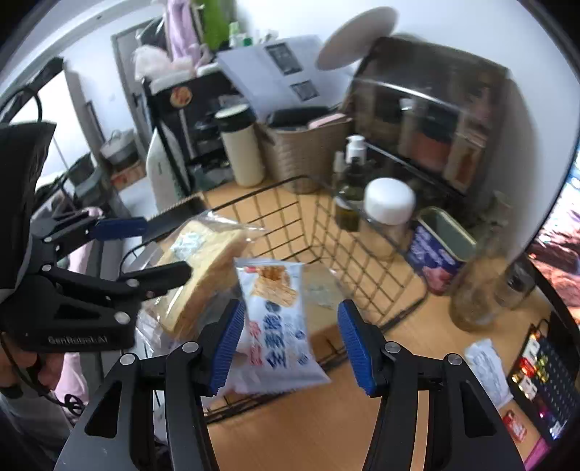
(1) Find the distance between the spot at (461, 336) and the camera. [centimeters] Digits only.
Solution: 21.9
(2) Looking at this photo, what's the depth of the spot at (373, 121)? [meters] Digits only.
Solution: 0.312
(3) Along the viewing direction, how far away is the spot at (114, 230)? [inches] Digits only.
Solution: 5.8
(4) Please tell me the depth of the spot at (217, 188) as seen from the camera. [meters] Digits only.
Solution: 0.502
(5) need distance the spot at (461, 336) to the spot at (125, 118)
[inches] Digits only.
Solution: 129.9
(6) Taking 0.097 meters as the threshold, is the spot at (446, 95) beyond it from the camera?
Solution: yes
